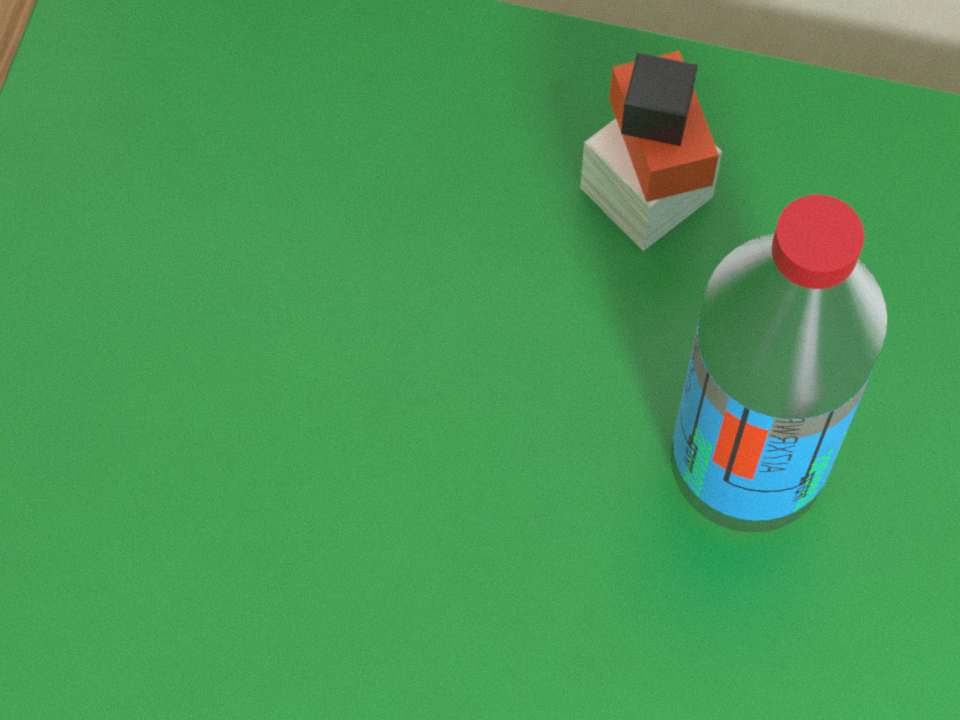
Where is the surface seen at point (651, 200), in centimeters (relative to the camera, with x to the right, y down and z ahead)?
(7.5, -6.9, 89.4)

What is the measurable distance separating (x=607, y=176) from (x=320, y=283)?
0.14 metres

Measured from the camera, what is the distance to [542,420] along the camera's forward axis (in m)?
0.90

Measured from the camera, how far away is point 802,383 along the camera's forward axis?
74.1 centimetres

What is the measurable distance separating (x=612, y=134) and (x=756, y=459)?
7.12 inches

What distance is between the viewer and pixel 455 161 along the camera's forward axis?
3.123 feet

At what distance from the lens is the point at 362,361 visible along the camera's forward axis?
91.0cm

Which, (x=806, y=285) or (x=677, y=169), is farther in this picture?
(x=677, y=169)

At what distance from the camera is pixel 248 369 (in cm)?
90.8

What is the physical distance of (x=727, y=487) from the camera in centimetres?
83.8

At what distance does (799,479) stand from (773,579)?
0.06 meters

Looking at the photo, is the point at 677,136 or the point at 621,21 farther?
the point at 621,21

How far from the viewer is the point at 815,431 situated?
77.9 centimetres

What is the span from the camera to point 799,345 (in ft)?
2.40

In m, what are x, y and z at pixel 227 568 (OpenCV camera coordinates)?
(-0.107, 0.088, 0.869)

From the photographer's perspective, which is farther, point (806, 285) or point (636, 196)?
point (636, 196)

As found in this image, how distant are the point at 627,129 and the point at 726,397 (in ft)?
0.51

